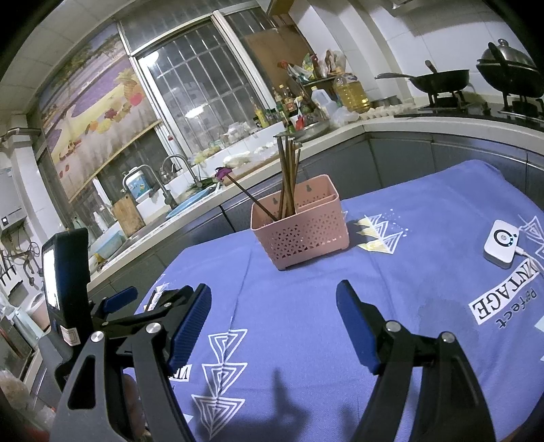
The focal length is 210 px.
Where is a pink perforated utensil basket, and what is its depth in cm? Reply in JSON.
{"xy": [316, 231], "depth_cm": 36.1}
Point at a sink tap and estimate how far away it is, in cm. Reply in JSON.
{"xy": [169, 198], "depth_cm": 110.4}
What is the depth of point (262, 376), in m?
0.24
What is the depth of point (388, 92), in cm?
91.9
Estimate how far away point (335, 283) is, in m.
0.32
